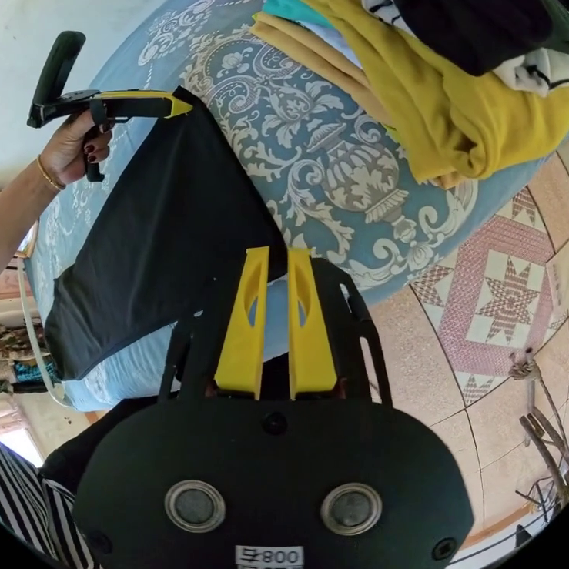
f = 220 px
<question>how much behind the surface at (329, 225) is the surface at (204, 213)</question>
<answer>1.5 inches</answer>
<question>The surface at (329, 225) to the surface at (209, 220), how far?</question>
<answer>4.6 inches</answer>
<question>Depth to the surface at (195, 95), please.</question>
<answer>7.4 inches</answer>
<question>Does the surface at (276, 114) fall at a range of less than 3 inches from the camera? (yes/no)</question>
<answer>no</answer>
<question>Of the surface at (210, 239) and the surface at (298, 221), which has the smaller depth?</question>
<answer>the surface at (298, 221)</answer>
